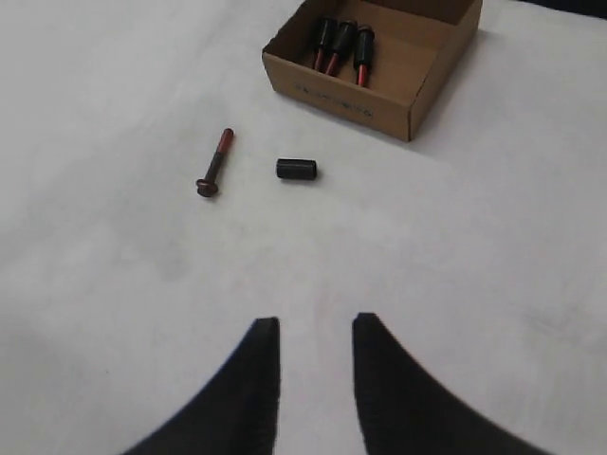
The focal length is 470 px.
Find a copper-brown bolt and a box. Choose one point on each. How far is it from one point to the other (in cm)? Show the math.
Copper-brown bolt: pixel (207, 187), depth ≈ 39.3 cm
Box: pixel (422, 35), depth ≈ 43.1 cm
Gap across the image ≈ 23.6 cm
Depth gap = 43.1 - 39.3 = 3.8 cm
Straight-line distance = sqrt(gap across the image^2 + depth gap^2) = sqrt(23.6^2 + 3.8^2) = 23.9 cm
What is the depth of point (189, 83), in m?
0.458
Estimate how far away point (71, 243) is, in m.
0.414
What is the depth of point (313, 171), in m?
0.381
